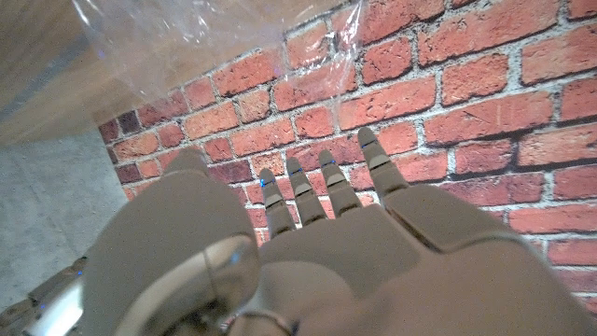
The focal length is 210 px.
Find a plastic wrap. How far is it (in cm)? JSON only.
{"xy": [160, 40], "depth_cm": 30.1}
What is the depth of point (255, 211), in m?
0.598
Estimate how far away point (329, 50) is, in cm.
40.5
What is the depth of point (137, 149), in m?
0.665
